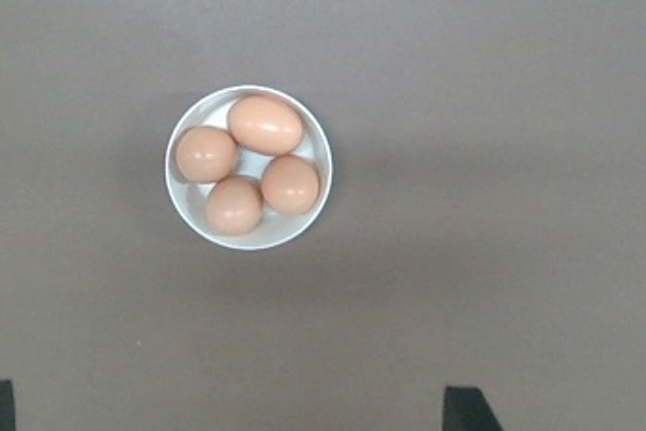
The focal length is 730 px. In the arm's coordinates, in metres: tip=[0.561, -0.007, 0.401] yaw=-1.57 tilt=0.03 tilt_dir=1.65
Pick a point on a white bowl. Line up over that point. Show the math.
White bowl: at (281, 228)
Where the gripper would land: (277, 160)
Offset right in the image ≈ 0.002 m
Offset up in the image ≈ -0.050 m
Image right, in the arm's axes = (cos(yaw), sin(yaw)) = (cos(-1.57), sin(-1.57)) = (0.001, -1.000)
Image up, in the arm's axes = (-sin(yaw), cos(yaw)) = (1.000, 0.001)
Move = offset right · image right + offset up · image up = 0.002 · (0.001, -1.000) + (-0.050) · (1.000, 0.001) = (-0.050, -0.002) m
New position = tip + move = (0.561, -0.007) + (-0.050, -0.002) = (0.511, -0.009) m
Distance to move = √((-0.050)² + (-0.002)²) = 0.050 m
Lined up to begin with (within 0.02 m)? 0.050 ≥ 0.02, so no
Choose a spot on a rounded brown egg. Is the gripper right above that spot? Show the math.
Rounded brown egg: at (206, 153)
Where the gripper would land: (277, 160)
Offset right in the image ≈ -0.050 m
Offset up in the image ≈ 0.007 m
Image right, in the arm's axes = (cos(yaw), sin(yaw)) = (cos(-1.57), sin(-1.57)) = (0.001, -1.000)
Image up, in the arm's axes = (-sin(yaw), cos(yaw)) = (1.000, 0.001)
Move = offset right · image right + offset up · image up = -0.050 · (0.001, -1.000) + 0.007 · (1.000, 0.001) = (0.007, 0.050) m
New position = tip + move = (0.561, -0.007) + (0.007, 0.050) = (0.568, 0.043) m
Distance to move = √(0.007² + 0.050²) = 0.050 m
Lined up (within 0.02 m)? 0.050 ≥ 0.02, so no
